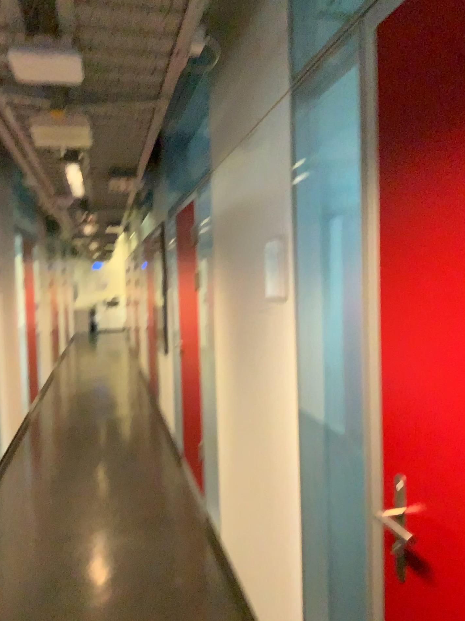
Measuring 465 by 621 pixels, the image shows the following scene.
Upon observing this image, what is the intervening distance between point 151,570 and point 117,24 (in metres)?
2.57

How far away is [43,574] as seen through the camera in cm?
281

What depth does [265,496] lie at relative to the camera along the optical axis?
2.12 meters

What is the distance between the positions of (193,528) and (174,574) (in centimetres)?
51

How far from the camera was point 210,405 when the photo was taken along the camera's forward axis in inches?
125

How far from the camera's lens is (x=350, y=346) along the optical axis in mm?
1692

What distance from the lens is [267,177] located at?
193 cm

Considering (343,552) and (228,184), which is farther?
(228,184)

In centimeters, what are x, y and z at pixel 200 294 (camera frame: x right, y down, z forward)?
(-21, -10, 343)

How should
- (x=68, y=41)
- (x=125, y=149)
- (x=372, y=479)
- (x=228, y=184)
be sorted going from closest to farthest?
(x=372, y=479) → (x=68, y=41) → (x=228, y=184) → (x=125, y=149)

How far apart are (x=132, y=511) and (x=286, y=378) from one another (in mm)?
2274

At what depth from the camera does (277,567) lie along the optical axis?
1999 millimetres

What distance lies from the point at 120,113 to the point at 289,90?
3.36 ft

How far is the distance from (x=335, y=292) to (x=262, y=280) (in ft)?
1.36

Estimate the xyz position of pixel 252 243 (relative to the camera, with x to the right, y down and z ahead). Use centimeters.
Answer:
(8, -28, 214)

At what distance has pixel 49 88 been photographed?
6.30ft

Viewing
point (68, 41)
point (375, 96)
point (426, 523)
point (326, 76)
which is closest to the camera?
point (426, 523)

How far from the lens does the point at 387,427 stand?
1168 mm

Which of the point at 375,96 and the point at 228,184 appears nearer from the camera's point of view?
the point at 375,96

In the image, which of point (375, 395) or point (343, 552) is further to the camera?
point (343, 552)

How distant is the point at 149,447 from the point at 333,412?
351 centimetres

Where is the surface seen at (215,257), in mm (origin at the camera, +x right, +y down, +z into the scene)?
(-92, -290, 2894)

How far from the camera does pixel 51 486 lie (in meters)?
4.00
